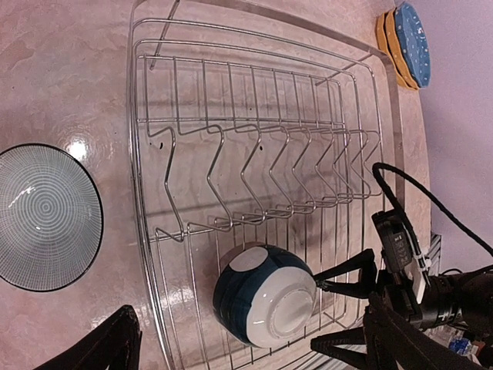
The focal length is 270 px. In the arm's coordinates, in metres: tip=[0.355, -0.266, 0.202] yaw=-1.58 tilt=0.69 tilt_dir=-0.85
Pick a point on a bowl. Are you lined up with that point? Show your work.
Bowl: at (266, 288)
Going straight down, the gripper lands at: (149, 234)
Offset right in the picture ≈ 0.085 m
Offset up in the picture ≈ -0.046 m
Picture right, in the arm's axes = (cos(yaw), sin(yaw)) = (cos(-1.58), sin(-1.58)) = (-0.009, -1.000)
Picture up, in the arm's axes = (-sin(yaw), cos(yaw)) = (1.000, -0.009)
Move = offset right · picture right + offset up · picture up = 0.085 · (-0.009, -1.000) + (-0.046) · (1.000, -0.009) = (-0.047, -0.085) m
Target = tip + move = (0.355, -0.266) + (-0.047, -0.085) = (0.308, -0.351) m
Distance to move = √((-0.047)² + (-0.085)²) = 0.097 m
Lined up (within 0.02 m)? 0.097 ≥ 0.02, so no
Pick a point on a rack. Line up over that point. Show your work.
Rack: at (259, 129)
Going straight down, the gripper lands at: (149, 234)
Offset right in the picture ≈ 0.130 m
Offset up in the picture ≈ 0.113 m
Picture right, in the arm's axes = (cos(yaw), sin(yaw)) = (cos(-1.58), sin(-1.58)) = (-0.009, -1.000)
Picture up, in the arm's axes = (-sin(yaw), cos(yaw)) = (1.000, -0.009)
Move = offset right · picture right + offset up · picture up = 0.130 · (-0.009, -1.000) + 0.113 · (1.000, -0.009) = (0.112, -0.131) m
Target = tip + move = (0.355, -0.266) + (0.112, -0.131) = (0.467, -0.397) m
Distance to move = √(0.112² + (-0.131)²) = 0.172 m
Lined up to begin with (within 0.02 m)? 0.172 ≥ 0.02, so no
